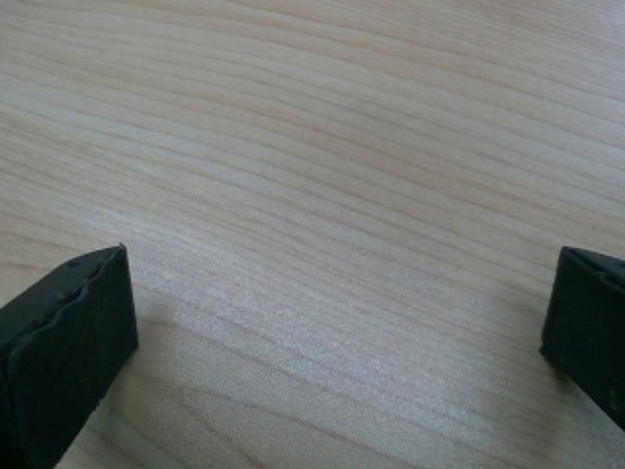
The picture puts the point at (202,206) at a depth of 11cm.
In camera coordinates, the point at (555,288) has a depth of 8cm.
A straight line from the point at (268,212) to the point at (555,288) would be 7cm long.
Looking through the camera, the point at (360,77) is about 13cm away.
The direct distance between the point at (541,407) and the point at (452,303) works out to 3cm.
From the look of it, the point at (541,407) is 9cm from the camera.
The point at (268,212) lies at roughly 11cm from the camera.
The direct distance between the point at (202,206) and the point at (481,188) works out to 7cm.
